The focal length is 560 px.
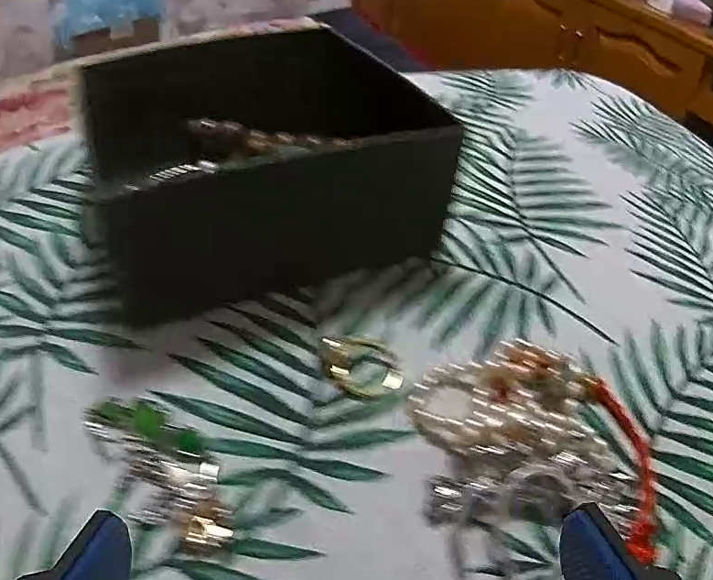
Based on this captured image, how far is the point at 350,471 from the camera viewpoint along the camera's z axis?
0.499 ft

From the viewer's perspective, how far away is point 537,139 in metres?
0.32

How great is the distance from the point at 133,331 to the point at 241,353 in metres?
0.04

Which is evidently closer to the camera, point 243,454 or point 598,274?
point 243,454

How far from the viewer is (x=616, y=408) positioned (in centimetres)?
17.4

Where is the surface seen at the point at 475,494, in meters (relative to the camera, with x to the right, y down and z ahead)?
(0.034, 0.057, 0.149)

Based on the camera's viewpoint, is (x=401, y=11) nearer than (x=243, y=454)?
No

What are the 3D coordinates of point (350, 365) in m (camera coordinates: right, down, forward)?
(-0.002, 0.024, 0.180)

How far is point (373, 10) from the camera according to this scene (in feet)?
6.69

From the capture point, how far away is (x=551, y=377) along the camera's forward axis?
17.5 centimetres

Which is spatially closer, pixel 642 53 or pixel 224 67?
pixel 224 67

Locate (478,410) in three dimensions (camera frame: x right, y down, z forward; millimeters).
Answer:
(38, 37, 171)

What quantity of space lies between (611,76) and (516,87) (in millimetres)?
1115

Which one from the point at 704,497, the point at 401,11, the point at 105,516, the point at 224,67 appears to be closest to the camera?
the point at 105,516

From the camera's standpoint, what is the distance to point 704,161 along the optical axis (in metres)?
0.34

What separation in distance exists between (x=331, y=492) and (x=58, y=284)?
0.13 meters

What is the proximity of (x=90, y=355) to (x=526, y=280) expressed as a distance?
0.17 m

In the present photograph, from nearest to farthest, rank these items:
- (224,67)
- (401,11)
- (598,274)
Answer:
(598,274), (224,67), (401,11)

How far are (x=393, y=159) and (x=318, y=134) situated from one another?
0.398 ft

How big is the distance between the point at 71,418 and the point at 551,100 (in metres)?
0.36

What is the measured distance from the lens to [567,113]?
0.36 m

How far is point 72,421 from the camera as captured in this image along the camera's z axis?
0.507ft

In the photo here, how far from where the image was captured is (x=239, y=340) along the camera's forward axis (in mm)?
184
